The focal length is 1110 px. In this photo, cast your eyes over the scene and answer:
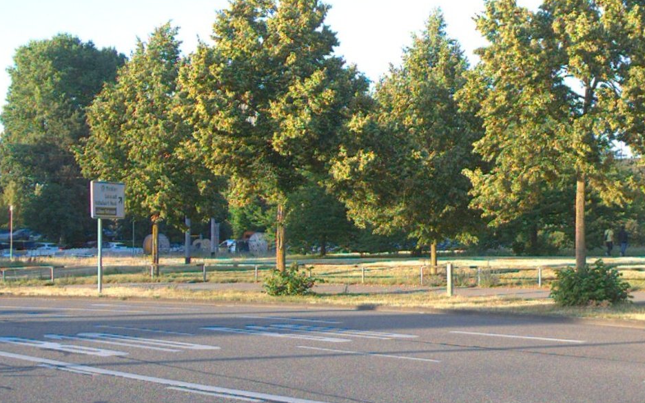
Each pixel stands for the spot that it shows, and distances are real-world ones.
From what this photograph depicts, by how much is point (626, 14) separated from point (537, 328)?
8.66 meters

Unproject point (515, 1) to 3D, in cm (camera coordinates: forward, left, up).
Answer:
(2513, -436, 431)

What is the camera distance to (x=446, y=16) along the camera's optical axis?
40403 mm

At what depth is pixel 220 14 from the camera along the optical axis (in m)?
34.0

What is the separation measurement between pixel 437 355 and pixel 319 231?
62143mm

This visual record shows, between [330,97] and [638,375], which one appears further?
[330,97]

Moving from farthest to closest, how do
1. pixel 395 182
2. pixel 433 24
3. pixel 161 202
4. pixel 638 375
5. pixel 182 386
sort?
pixel 161 202
pixel 433 24
pixel 395 182
pixel 638 375
pixel 182 386

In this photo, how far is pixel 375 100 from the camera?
39555 mm

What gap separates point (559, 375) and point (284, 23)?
2088cm

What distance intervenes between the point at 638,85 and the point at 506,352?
10.7 metres

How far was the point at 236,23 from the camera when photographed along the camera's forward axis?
110ft

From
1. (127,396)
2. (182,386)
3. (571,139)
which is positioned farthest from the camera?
(571,139)

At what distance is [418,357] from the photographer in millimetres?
15530

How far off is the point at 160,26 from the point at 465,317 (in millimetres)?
25285

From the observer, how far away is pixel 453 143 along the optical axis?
130 ft

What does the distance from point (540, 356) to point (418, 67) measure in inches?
973

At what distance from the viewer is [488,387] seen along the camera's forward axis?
478 inches

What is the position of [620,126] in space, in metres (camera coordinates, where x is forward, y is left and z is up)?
(25.24, -6.81, 1.63)

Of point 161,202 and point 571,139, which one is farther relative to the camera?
point 161,202

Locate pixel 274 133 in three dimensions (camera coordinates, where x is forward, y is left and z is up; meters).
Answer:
(32.09, 1.37, 1.84)

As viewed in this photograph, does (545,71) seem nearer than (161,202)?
Yes

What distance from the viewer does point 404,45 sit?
133 feet

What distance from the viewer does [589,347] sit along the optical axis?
17.5m
